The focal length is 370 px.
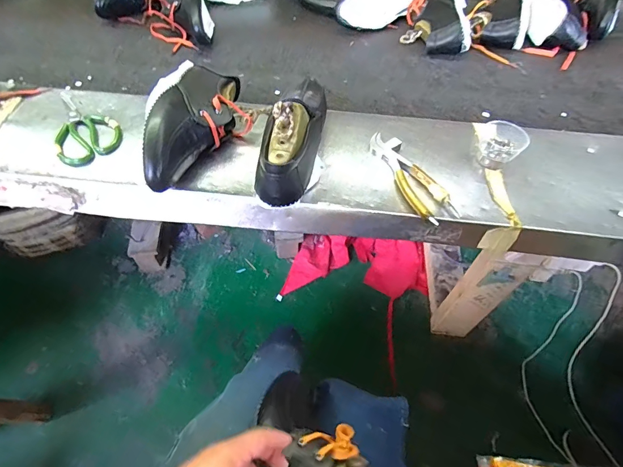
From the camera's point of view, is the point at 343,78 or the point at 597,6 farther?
the point at 597,6

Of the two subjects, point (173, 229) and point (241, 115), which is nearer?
point (241, 115)

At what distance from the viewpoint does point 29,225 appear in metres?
1.056

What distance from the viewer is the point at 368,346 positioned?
3.493 feet

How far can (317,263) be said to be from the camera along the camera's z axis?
3.915 feet

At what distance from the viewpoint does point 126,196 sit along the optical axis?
54.9cm

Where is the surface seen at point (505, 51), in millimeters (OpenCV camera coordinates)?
(421, -397, 827)

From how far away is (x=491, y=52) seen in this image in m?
0.822

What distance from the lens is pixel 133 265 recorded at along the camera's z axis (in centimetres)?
116.2

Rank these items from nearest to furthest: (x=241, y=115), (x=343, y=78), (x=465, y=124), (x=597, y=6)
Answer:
(x=241, y=115) → (x=465, y=124) → (x=343, y=78) → (x=597, y=6)

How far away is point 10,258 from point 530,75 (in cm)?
150.6

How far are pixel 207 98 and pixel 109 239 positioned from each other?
85.9 centimetres

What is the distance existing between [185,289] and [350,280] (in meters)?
0.521

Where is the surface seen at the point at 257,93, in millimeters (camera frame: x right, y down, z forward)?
(-110, -281, 737)

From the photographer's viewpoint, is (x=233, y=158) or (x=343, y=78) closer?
(x=233, y=158)

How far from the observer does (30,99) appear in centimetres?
62.4

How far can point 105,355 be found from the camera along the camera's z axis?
102.7cm

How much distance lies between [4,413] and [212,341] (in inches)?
20.49

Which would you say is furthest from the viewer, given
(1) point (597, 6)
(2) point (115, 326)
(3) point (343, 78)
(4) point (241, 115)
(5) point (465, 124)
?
(2) point (115, 326)

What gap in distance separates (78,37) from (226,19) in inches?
13.40

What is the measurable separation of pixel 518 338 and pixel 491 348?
0.256ft

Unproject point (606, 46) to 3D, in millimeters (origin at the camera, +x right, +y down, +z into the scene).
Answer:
(654, -416, 858)

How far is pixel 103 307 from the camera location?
3.632 ft
